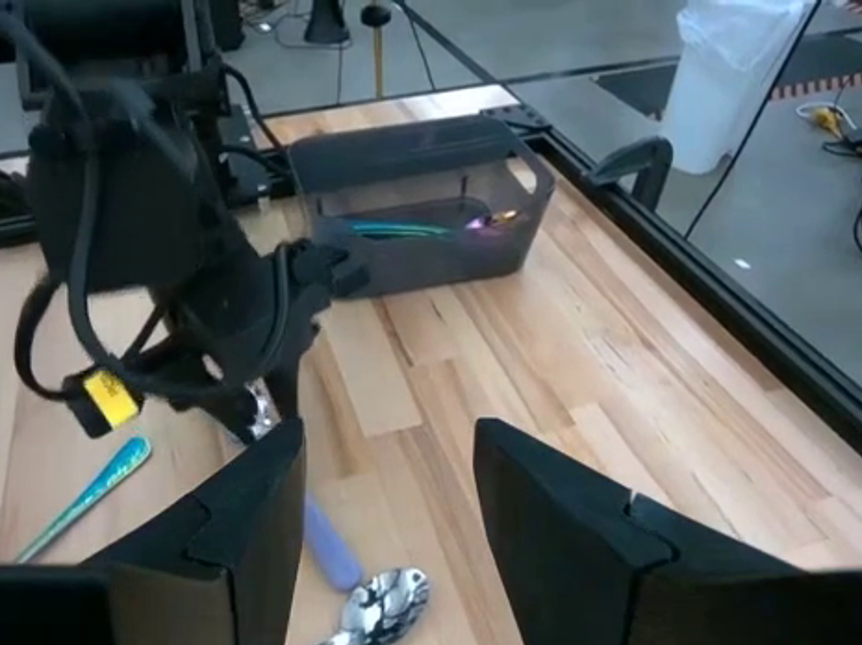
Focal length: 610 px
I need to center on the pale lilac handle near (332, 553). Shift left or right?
The answer is left.
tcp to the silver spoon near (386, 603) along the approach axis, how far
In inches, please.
Still 5.6 inches.
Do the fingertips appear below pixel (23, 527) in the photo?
No.
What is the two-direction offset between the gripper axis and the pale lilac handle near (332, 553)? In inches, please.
It's 0.6 inches left and 7.0 inches down.
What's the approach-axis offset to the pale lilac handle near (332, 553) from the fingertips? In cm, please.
Roughly 17.9 centimetres ahead of the tips.
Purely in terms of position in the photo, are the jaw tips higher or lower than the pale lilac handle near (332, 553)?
In the photo, the jaw tips appear higher than the pale lilac handle near (332, 553).
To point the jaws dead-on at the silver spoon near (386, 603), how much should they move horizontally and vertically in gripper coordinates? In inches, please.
Go 0.5 inches right and 7.0 inches down.
